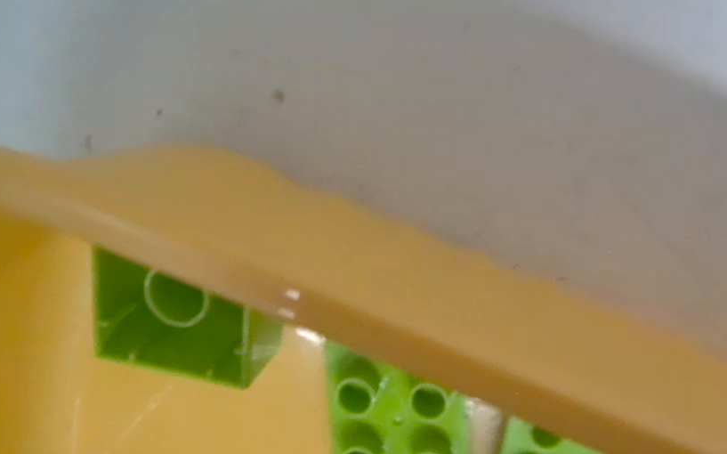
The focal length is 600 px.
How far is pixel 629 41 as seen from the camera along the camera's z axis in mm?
112

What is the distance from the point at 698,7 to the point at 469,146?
51mm

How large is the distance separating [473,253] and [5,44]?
0.109 metres

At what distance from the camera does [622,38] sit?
0.112 metres

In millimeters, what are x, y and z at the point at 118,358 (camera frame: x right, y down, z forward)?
(-47, 25, 129)

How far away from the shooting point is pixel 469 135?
12.6 centimetres

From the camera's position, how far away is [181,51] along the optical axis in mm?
137

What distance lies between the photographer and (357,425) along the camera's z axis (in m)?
0.139

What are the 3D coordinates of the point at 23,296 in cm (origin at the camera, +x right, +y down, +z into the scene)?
(-7.0, 1.5, 14.4)

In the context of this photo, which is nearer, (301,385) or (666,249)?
(666,249)

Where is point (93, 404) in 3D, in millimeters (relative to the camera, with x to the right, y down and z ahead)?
(-65, 42, 165)

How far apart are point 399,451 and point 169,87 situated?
90 mm

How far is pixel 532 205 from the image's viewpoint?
0.126 metres

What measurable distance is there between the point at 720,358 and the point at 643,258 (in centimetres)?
2.8

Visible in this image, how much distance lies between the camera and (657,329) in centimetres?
12.3

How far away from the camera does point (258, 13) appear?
5.13 inches

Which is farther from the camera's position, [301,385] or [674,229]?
[301,385]

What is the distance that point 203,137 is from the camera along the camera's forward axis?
0.141 m

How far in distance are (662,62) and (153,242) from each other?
9.6cm
